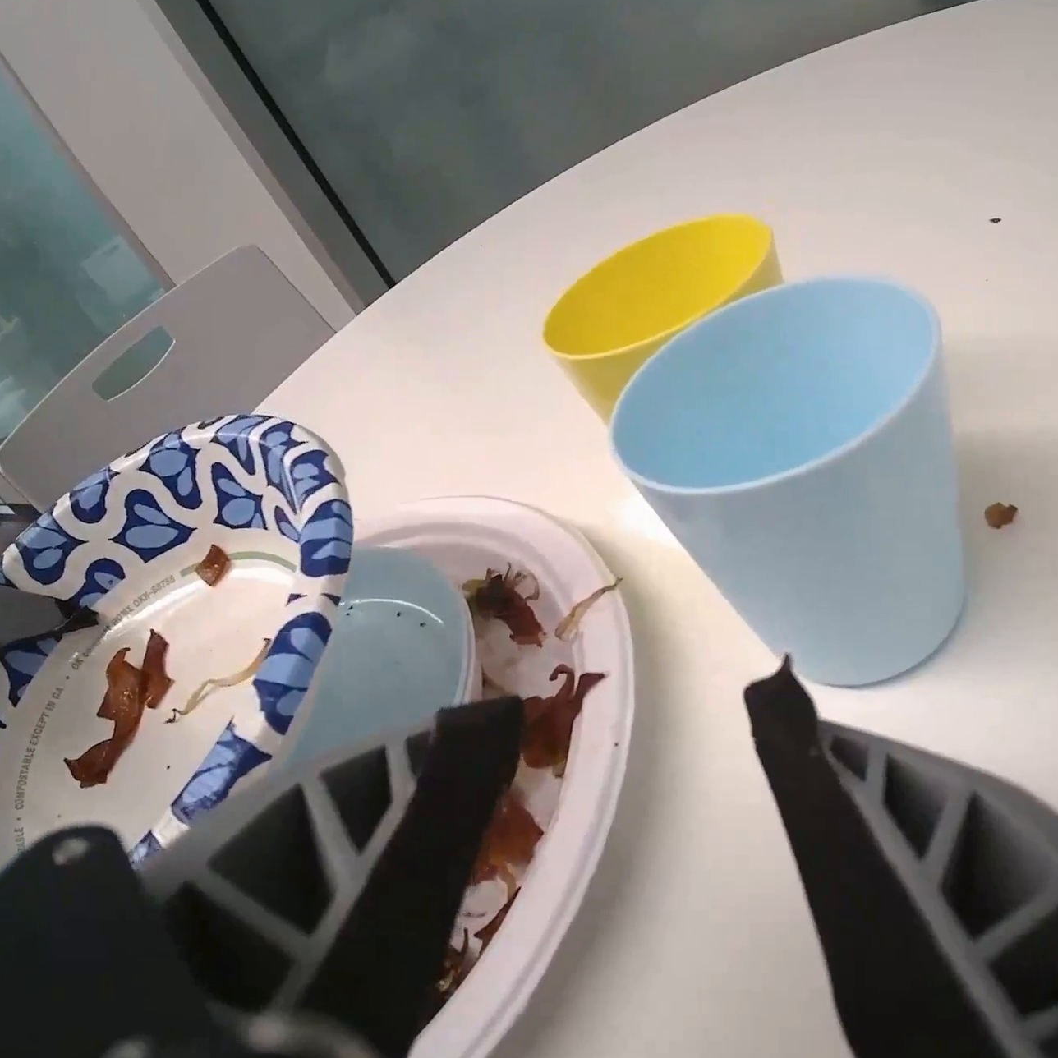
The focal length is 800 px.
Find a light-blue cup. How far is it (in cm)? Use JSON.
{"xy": [785, 432], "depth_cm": 22.1}
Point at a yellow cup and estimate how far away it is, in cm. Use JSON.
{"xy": [669, 279], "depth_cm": 26.9}
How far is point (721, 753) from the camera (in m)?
0.209
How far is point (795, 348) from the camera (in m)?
0.207
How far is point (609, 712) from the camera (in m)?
0.209
